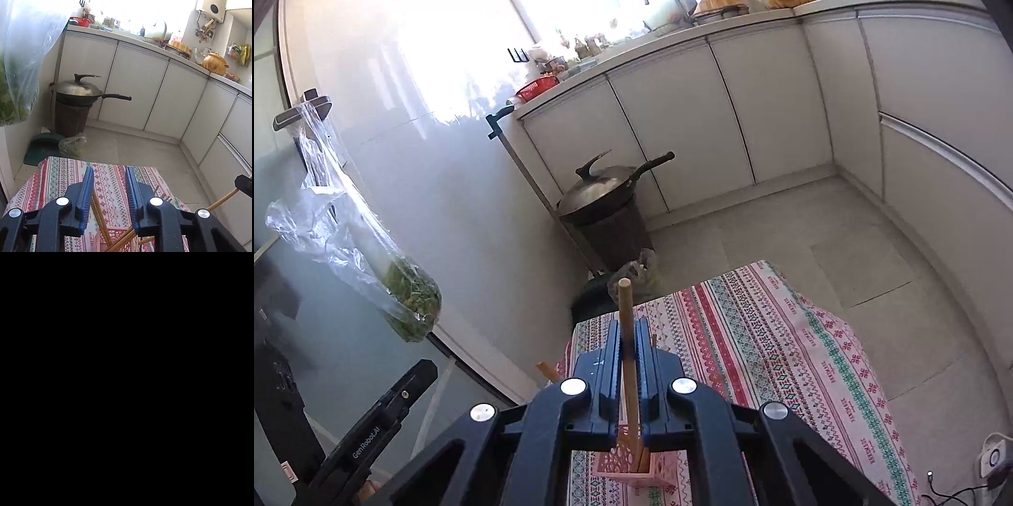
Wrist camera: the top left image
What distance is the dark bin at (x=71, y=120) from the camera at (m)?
approx. 0.948 m
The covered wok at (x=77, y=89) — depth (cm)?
approx. 86.2 cm
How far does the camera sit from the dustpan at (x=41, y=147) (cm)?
approx. 83.2 cm
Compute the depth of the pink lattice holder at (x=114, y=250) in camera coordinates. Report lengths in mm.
approx. 261 mm
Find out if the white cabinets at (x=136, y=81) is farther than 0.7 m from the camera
yes
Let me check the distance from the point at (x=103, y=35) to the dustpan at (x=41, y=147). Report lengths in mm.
approx. 841 mm
